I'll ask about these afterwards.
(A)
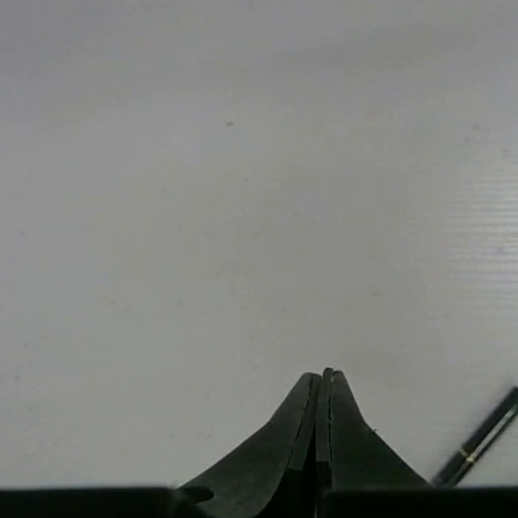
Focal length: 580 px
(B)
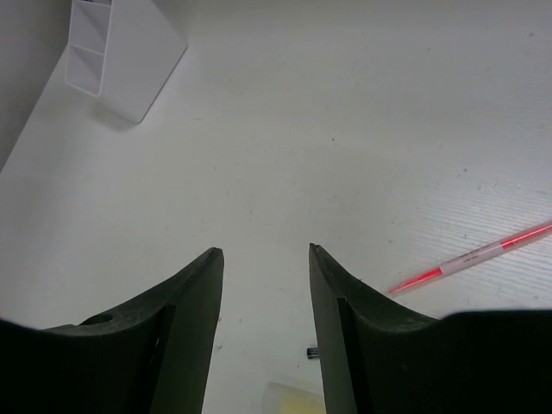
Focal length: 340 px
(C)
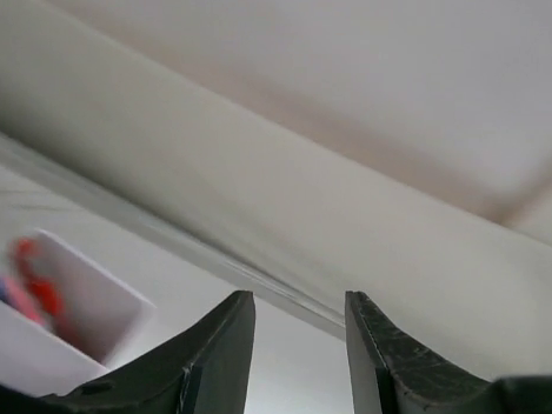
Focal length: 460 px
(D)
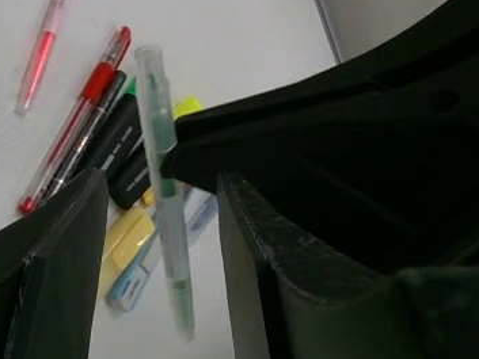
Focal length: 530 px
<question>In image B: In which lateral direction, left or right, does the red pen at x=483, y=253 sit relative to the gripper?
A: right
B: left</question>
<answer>A: right</answer>
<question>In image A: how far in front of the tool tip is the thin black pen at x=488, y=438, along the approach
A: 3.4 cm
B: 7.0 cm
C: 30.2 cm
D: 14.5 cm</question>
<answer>A: 3.4 cm</answer>
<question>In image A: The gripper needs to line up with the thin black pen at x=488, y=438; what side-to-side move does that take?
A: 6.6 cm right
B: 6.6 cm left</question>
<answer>A: 6.6 cm right</answer>
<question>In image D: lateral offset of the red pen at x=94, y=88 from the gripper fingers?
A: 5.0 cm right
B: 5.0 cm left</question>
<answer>B: 5.0 cm left</answer>
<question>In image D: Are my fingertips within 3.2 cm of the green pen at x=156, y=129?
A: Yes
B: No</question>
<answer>A: Yes</answer>
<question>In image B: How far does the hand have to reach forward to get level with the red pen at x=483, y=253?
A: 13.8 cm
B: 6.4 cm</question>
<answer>B: 6.4 cm</answer>
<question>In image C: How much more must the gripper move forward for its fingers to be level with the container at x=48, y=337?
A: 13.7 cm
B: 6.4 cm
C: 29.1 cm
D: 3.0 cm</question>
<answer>B: 6.4 cm</answer>
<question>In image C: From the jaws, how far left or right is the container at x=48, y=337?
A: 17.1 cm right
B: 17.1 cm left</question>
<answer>B: 17.1 cm left</answer>
